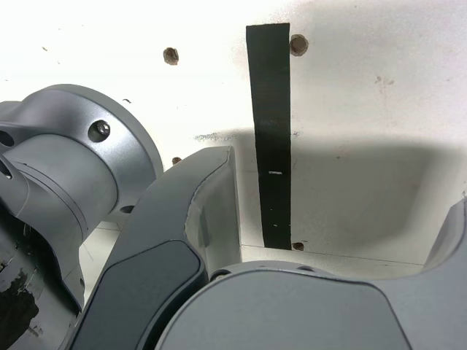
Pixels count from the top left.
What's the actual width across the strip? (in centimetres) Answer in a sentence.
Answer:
In reality, the strip is 1.9cm wide.
